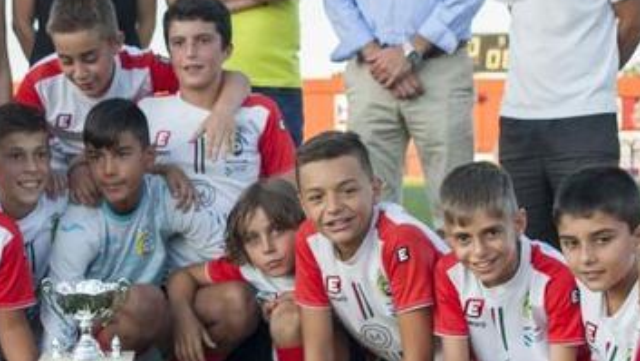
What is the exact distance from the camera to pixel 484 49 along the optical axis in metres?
44.2

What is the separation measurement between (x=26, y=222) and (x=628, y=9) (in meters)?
2.45

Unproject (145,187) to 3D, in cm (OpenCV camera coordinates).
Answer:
(-61, 2, 431)

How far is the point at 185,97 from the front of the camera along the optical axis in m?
4.49

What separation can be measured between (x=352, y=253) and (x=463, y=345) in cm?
44

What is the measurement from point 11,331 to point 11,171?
1.79ft

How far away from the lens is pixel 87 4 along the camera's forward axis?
4.19 m

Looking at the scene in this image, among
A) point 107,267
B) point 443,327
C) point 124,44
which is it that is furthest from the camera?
point 124,44

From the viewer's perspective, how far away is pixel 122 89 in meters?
4.58

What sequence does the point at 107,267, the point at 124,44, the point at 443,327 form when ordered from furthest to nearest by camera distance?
the point at 124,44, the point at 107,267, the point at 443,327

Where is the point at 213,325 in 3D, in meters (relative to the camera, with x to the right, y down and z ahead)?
(-0.36, 0.49, 4.19)

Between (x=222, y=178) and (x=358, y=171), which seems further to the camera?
(x=222, y=178)

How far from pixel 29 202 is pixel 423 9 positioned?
1.91 metres

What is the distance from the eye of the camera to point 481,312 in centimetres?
355

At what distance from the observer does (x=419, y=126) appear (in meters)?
5.16

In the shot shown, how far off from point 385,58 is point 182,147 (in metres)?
1.09

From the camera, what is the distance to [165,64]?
4.72m

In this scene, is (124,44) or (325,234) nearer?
(325,234)

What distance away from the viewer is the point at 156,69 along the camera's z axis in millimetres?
4698

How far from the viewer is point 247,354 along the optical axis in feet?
14.4

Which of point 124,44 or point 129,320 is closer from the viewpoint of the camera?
point 129,320

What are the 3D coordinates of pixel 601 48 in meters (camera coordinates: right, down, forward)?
(1.08, -0.51, 4.94)

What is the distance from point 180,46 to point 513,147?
1.47m
